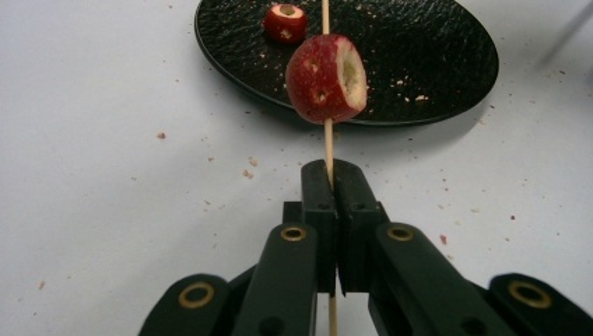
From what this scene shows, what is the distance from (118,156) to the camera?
157mm

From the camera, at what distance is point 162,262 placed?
0.417ft

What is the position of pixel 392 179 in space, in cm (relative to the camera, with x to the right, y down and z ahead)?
(5.1, 0.6, 16.2)

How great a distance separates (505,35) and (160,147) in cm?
29.9

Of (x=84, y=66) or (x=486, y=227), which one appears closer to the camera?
(x=486, y=227)

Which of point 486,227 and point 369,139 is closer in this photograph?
point 486,227

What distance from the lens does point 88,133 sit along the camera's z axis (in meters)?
0.164

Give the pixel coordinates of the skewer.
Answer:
(326, 143)

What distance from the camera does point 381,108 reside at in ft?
0.557

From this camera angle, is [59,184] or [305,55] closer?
[305,55]

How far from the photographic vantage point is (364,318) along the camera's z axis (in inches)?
4.72

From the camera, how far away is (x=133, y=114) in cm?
17.6

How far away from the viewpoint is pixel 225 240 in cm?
13.5

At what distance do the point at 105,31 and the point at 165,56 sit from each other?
56 mm

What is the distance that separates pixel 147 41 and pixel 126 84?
49 millimetres

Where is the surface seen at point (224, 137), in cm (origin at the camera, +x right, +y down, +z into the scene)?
(-4.1, -1.7, 17.0)

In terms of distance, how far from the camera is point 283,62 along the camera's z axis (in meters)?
0.198

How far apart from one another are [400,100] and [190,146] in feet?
0.404
